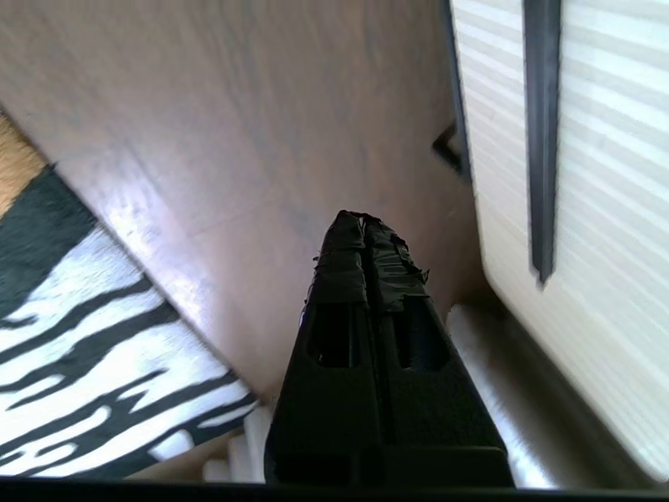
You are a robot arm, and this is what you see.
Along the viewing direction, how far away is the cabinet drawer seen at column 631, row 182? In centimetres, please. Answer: Around 28.3 cm.
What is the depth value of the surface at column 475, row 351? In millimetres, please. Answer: It's about 797 mm away.
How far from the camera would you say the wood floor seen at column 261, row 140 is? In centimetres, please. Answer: 56.2 cm.
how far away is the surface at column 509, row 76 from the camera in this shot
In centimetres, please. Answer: Estimated at 36.4 cm.
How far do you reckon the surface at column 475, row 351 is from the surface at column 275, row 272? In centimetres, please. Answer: Roughly 38.4 cm in a straight line.
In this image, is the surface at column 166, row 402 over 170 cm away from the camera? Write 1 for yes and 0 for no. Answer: 0
